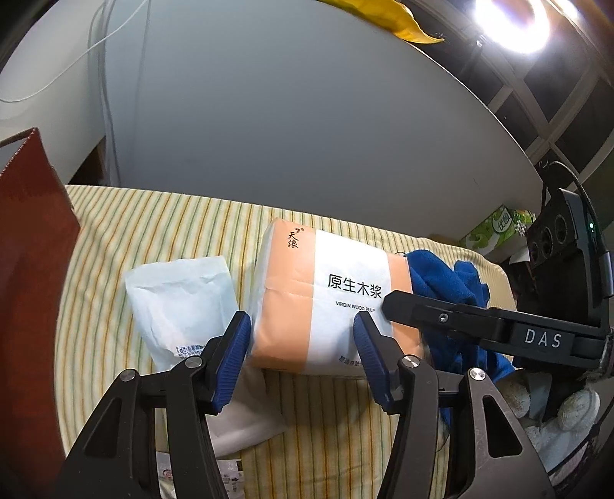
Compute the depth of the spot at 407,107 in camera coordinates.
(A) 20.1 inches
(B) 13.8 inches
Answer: B
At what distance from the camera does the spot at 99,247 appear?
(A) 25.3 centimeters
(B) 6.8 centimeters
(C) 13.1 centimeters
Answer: C
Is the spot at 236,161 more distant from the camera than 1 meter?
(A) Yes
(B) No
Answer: B
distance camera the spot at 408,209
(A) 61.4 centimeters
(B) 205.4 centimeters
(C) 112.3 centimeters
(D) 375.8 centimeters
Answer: A
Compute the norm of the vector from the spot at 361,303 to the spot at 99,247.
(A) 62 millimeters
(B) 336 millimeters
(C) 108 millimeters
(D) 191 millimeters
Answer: D
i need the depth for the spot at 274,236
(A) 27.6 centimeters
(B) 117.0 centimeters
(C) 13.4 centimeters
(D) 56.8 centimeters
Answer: C
